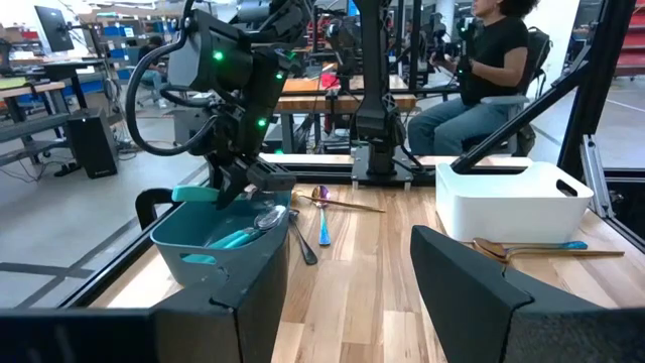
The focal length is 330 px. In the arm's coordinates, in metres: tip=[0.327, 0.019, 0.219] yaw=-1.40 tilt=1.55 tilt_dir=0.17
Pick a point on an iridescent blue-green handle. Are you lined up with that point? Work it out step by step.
Iridescent blue-green handle: pixel (326, 241)
Spot straight below the gripper: below the picture
Gap right in the picture: about -0.016 m
Gap up in the picture: about 0.352 m
Picture right, in the arm's axes = (cos(yaw), sin(yaw)) = (cos(-1.40), sin(-1.40)) = (0.170, -0.985)
Picture up, in the arm's axes = (-sin(yaw), cos(yaw)) = (0.985, 0.170)
Move = gap right * picture right + gap up * picture up = -0.016 * (0.170, -0.985) + 0.352 * (0.985, 0.170) = (0.344, 0.076) m
Goal = tip + move = (0.327, 0.019) + (0.344, 0.076) = (0.671, 0.095) m
Length of the move = sqrt(0.344^2 + 0.076^2) = 0.352 m
Lined up (within 0.02 m)? 0.352 >= 0.02, so no
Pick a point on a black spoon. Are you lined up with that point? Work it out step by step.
Black spoon: pixel (309, 257)
Spot straight below the gripper: below the picture
Gap right in the picture: about -0.041 m
Gap up in the picture: about 0.311 m
Picture right, in the arm's axes = (cos(yaw), sin(yaw)) = (cos(-1.40), sin(-1.40)) = (0.170, -0.985)
Picture up, in the arm's axes = (-sin(yaw), cos(yaw)) = (0.985, 0.170)
Move = gap right * picture right + gap up * picture up = -0.041 * (0.170, -0.985) + 0.311 * (0.985, 0.170) = (0.299, 0.093) m
Goal = tip + move = (0.327, 0.019) + (0.299, 0.093) = (0.626, 0.112) m
Length of the move = sqrt(0.299^2 + 0.093^2) = 0.313 m
Lined up (within 0.02 m)? 0.313 >= 0.02, so no
